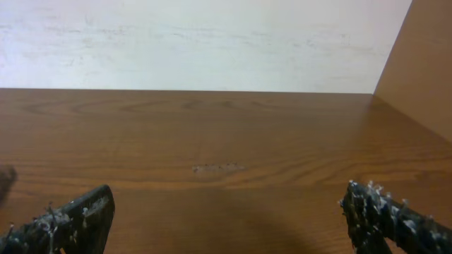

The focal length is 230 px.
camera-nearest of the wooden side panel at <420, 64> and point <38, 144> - point <38, 144>
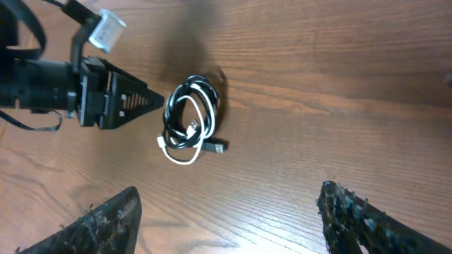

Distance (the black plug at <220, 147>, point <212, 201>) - 7.7 centimeters
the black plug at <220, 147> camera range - 31.7 centimeters
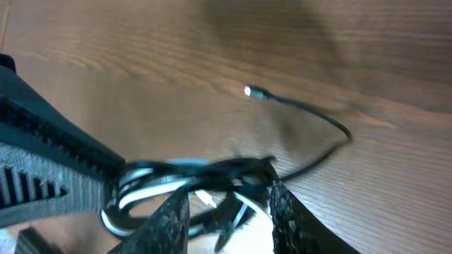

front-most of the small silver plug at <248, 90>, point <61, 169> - point <61, 169>
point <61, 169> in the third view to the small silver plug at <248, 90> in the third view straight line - 22.5 centimeters
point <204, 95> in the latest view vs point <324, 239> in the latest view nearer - point <324, 239> in the latest view
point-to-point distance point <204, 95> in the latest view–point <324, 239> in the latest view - 27.1 centimeters
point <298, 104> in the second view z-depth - 28.6 centimeters
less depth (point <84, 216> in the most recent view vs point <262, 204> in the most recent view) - point <262, 204> in the most recent view
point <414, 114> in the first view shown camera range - 56.0 centimeters
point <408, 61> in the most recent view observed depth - 20.7 centimeters
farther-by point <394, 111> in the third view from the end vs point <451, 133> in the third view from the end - 10.3 centimeters
